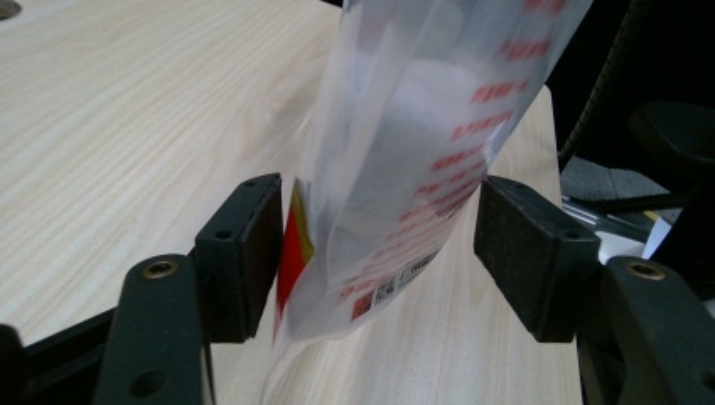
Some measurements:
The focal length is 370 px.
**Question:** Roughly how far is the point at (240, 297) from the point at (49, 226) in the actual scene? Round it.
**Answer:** Approx. 19 cm

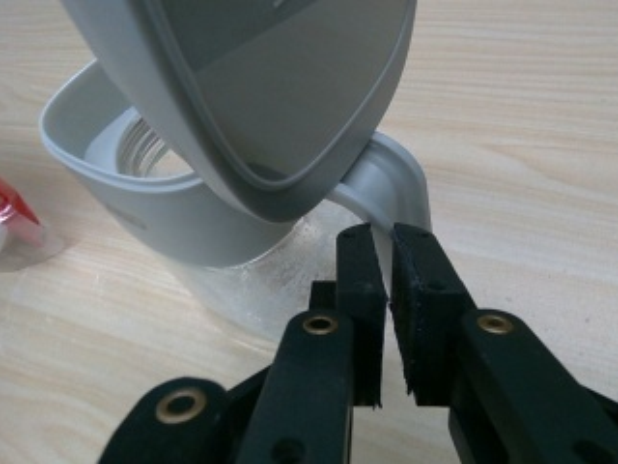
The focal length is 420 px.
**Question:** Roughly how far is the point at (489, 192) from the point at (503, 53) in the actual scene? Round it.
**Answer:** Approx. 12 cm

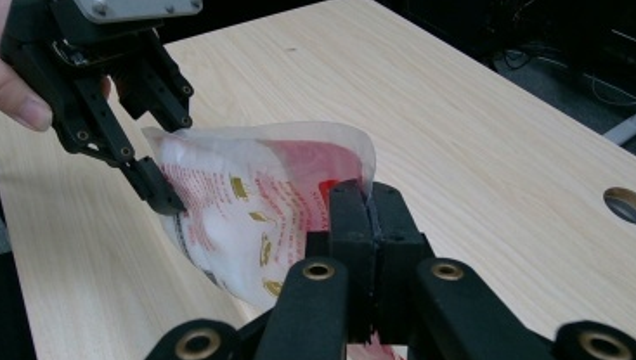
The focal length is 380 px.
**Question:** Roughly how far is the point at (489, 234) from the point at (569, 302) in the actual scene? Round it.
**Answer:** Approx. 8 cm

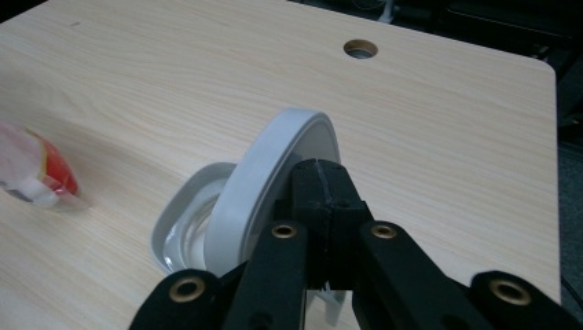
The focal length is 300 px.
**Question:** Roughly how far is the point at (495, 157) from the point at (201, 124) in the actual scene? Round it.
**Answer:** Approx. 32 cm

